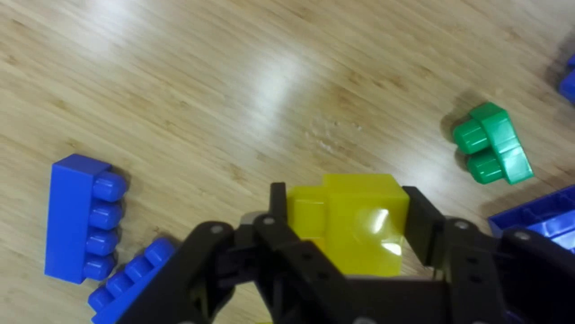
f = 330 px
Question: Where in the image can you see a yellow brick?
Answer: <361, 229>

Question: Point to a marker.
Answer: Not found

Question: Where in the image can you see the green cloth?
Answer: No green cloth in view

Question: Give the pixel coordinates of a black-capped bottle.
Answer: Not visible

